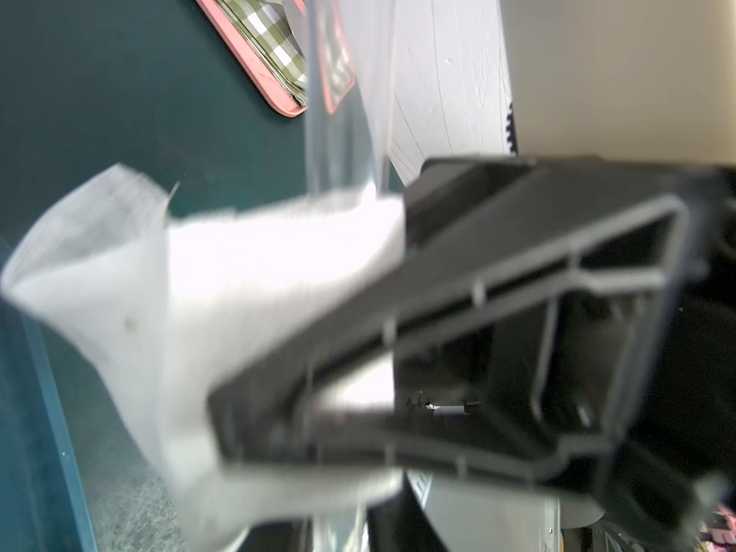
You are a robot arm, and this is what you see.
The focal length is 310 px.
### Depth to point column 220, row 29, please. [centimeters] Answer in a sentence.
Point column 220, row 29 is at a depth of 35.4 cm.

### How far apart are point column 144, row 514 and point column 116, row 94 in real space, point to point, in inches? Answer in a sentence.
The segment joining point column 144, row 514 and point column 116, row 94 has a length of 12.7 in.

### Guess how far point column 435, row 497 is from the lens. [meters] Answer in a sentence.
Point column 435, row 497 appears at a camera distance of 0.445 m.

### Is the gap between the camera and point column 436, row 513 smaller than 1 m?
Yes

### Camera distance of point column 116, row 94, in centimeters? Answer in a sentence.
Measured from the camera, point column 116, row 94 is 25.5 cm away.

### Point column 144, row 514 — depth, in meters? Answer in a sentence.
From where the picture was taken, point column 144, row 514 is about 0.207 m away.

